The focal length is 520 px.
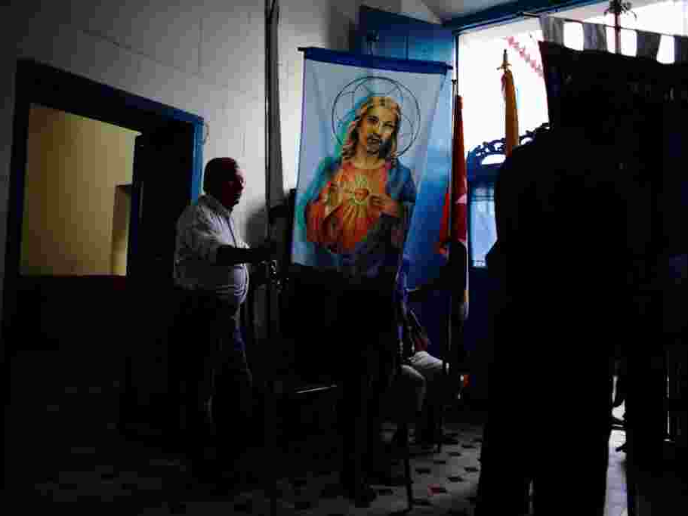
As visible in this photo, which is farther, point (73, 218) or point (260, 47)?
point (73, 218)

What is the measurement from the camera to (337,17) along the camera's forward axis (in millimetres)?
4365

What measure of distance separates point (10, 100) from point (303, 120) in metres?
1.40

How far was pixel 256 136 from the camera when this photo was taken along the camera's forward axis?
12.0ft

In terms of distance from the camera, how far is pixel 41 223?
6.35 metres

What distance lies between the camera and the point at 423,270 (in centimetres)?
264

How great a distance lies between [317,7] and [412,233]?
254 cm

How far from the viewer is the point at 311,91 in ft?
6.70

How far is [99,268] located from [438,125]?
234 inches

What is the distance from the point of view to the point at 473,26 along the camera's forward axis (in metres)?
4.84

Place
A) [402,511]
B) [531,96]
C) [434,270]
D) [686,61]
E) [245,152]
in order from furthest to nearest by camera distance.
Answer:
1. [531,96]
2. [245,152]
3. [434,270]
4. [402,511]
5. [686,61]

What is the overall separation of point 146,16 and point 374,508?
9.25 ft

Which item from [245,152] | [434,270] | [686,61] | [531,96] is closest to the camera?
[686,61]

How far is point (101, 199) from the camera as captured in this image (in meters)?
6.89

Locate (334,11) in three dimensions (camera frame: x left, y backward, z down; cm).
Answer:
(8, -433, -206)

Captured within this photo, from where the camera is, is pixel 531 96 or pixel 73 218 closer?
pixel 531 96

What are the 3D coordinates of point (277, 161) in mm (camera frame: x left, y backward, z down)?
(207, -1621, -302)

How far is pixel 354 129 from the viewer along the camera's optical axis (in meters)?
2.04

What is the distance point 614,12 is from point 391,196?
1.13m

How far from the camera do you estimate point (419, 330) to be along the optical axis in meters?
2.98

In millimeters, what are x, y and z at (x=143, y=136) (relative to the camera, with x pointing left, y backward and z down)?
(1331, -3465, -807)

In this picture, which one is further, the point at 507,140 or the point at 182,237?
the point at 507,140

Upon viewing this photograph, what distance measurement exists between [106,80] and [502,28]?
3619mm
